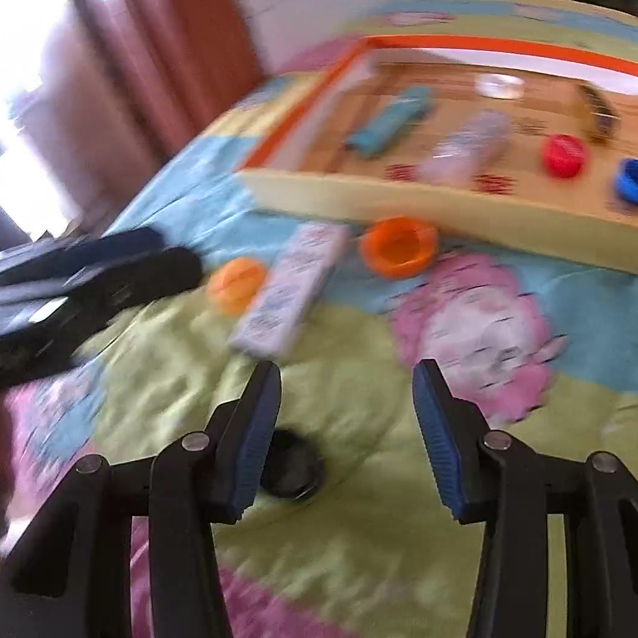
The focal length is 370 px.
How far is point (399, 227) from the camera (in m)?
0.180
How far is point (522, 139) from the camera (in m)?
0.215
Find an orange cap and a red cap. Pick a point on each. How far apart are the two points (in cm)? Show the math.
Orange cap: pixel (399, 247), depth ≈ 18.2 cm
Red cap: pixel (564, 154), depth ≈ 18.5 cm
Offset in the image plane ≈ 11.6 cm
Depth offset = 18.5 - 18.2 = 0.3 cm
Distance = sqrt(offset in the image plane^2 + depth offset^2) = sqrt(11.6^2 + 0.3^2) = 11.6 cm
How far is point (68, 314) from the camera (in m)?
0.089
